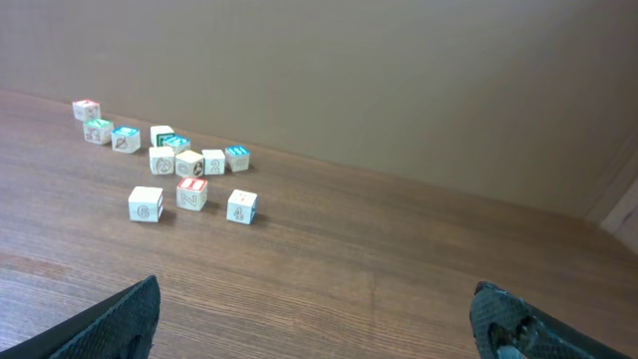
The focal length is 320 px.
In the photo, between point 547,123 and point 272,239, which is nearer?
point 272,239

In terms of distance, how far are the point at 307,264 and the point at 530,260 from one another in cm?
33.7

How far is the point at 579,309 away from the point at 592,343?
1.457 feet

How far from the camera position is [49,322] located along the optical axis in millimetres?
249

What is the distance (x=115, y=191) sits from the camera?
41.2cm

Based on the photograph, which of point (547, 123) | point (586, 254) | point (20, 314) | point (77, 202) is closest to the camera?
point (20, 314)

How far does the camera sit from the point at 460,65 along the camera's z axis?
53.8cm

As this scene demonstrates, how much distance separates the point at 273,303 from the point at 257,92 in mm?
400

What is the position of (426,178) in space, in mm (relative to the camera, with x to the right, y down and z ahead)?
(216, -1, 634)

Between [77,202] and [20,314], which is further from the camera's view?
[77,202]

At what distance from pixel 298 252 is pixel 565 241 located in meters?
0.47

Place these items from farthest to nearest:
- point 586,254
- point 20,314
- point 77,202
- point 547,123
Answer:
point 547,123
point 586,254
point 77,202
point 20,314

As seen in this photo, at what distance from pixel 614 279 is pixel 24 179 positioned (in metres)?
0.81

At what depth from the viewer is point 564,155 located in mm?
589

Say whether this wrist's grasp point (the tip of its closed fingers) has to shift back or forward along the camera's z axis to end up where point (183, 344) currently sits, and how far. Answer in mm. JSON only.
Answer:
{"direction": "forward", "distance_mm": 160}

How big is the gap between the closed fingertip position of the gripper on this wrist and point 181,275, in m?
0.26

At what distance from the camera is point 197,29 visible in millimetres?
550

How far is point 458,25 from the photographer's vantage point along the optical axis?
51.2cm

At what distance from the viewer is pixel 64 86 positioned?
0.62 metres

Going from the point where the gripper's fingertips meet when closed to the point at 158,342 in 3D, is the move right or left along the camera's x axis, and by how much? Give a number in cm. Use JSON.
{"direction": "left", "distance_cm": 12.4}

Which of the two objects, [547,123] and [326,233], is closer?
[326,233]

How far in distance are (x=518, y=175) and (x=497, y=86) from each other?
0.18m

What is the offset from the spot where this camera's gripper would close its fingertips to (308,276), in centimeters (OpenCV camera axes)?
(-0.8, 7.1, 25.5)

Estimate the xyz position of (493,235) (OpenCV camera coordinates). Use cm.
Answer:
(28.1, 9.1, 50.7)

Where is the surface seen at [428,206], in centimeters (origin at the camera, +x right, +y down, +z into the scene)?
(19.0, 4.8, 54.8)

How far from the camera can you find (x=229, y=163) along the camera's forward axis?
1.702ft

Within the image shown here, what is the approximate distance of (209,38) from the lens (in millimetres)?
555
